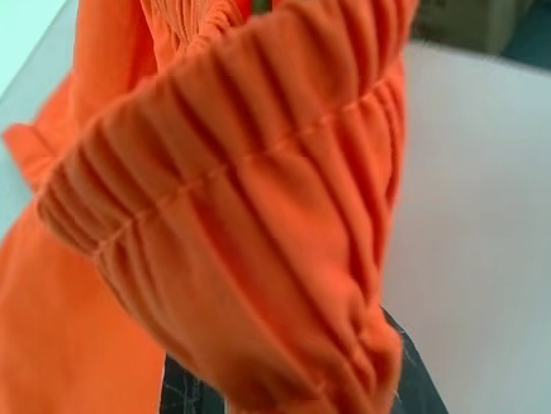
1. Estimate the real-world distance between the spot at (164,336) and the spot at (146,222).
18 mm.
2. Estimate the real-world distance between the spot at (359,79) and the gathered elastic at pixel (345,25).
8 mm.
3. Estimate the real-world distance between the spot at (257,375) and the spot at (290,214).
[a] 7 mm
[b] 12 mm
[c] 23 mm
c
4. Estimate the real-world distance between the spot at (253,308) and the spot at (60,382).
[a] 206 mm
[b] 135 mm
a
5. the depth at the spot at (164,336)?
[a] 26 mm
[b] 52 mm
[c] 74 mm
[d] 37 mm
c
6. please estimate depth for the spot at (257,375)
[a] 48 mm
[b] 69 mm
b
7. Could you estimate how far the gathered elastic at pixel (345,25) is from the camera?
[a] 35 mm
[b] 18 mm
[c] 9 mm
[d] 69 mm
d
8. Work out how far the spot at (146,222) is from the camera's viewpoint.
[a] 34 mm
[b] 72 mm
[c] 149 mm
b
